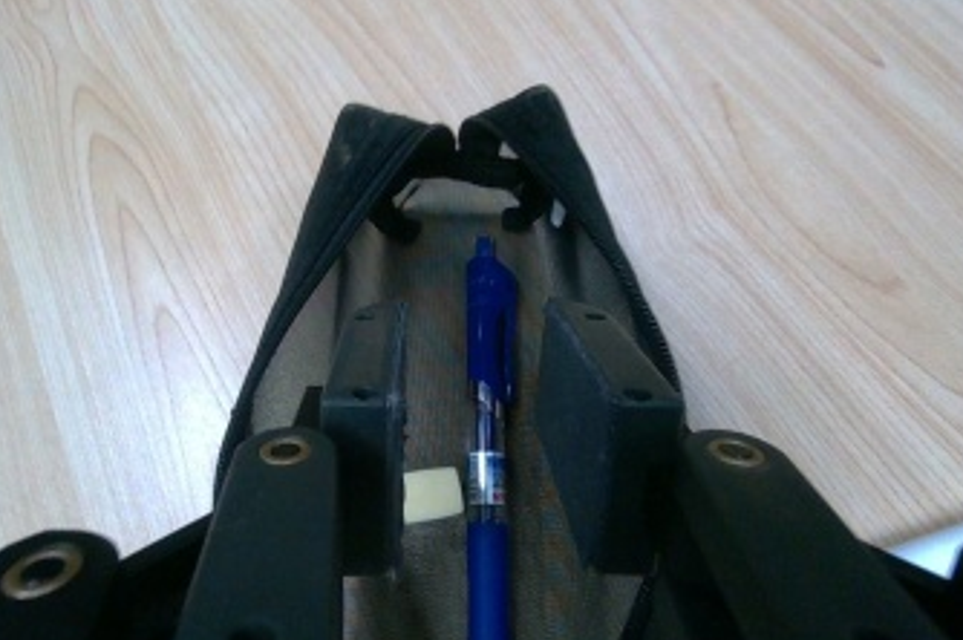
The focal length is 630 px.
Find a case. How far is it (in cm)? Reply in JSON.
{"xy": [304, 269], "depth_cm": 14.2}
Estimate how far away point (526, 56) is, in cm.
25.3
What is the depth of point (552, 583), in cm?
18.2
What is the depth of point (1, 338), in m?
0.23
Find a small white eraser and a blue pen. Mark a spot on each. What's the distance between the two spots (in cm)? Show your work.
Small white eraser: pixel (428, 494), depth ≈ 18.9 cm
Blue pen: pixel (491, 399), depth ≈ 19.7 cm
Gap in the image plane ≈ 3.4 cm
Depth gap = 19.7 - 18.9 = 0.8 cm
Distance = √(gap in the image plane² + depth gap²) = √(3.4² + 0.8²) = 3.5 cm
